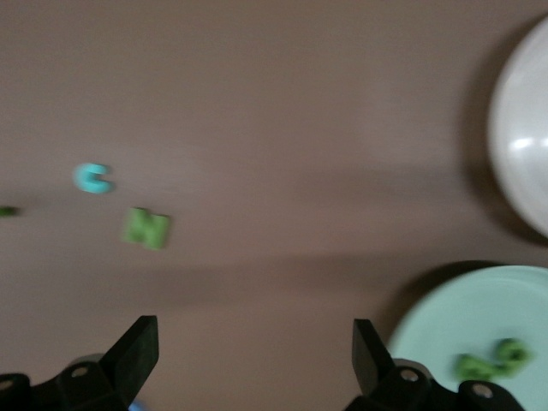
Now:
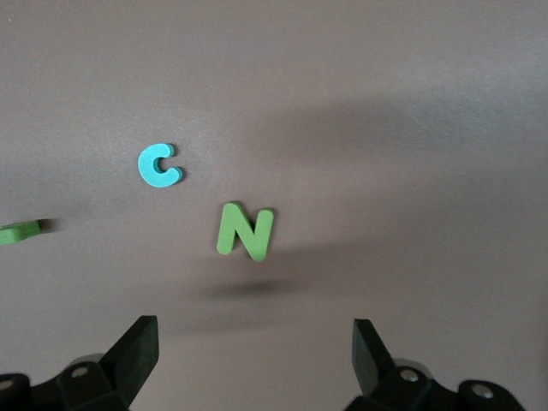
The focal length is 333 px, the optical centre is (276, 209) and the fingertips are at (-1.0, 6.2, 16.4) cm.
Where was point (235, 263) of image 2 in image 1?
[138, 249]
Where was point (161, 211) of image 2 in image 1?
[91, 210]
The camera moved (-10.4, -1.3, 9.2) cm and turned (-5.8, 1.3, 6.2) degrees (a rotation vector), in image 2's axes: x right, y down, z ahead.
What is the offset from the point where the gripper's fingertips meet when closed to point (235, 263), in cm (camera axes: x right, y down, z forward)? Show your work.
Same point in image 1: (138, 249)
Lens distortion: small
Without the rotation = (138, 249) rotated by (5.8, -1.3, -6.2) degrees = (134, 230)
Shift in x = 134 − 235 = -101 px
Pixels from centre = 134 − 276 = -142 px
Depth = (focal length × move right − pixels from centre × move ahead) / shift = (333 × (-10.4) − (-142) × 9.2) / (-101) = (-3463.2 − (-1306.4)) / (-101) = -2156.8 / (-101) = 21.4 cm
Right of the camera = (x − centre x) × depth / focal length = (235 − 276) × 21.4 / 333 = -2.6 cm
Down from the camera = (y − centre y) × depth / focal length = (263 − 209) × 21.4 / 333 = 3.5 cm
From the fingertips = (right, down, depth) − fingertips = (-2.6, 3.5, 21.4) − (-1.0, 6.2, 16.4) = (-1.6, -2.7, 5.0) cm
Between the fingers? no
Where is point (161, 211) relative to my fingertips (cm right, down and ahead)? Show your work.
Same point in image 1: (91, 210)
Lens distortion: small
Without the rotation = (91, 210) rotated by (5.8, -1.3, -6.2) degrees = (80, 197)
Shift in x = 80 − 161 = -81 px
Pixels from centre = 80 − 276 = -196 px
Depth = (focal length × move right − pixels from centre × move ahead) / shift = (333 × (-10.4) − (-196) × 9.2) / (-81) = (-3463.2 − (-1803.2)) / (-81) = -1660 / (-81) = 20.5 cm
Right of the camera = (x − centre x) × depth / focal length = (161 − 276) × 20.5 / 333 = -7.1 cm
Down from the camera = (y − centre y) × depth / focal length = (211 − 209) × 20.5 / 333 = 0.1 cm
From the fingertips = (right, down, depth) − fingertips = (-7.1, 0.1, 20.5) − (-1.0, 6.2, 16.4) = (-6.1, -6.1, 4.1) cm
Between the fingers? no
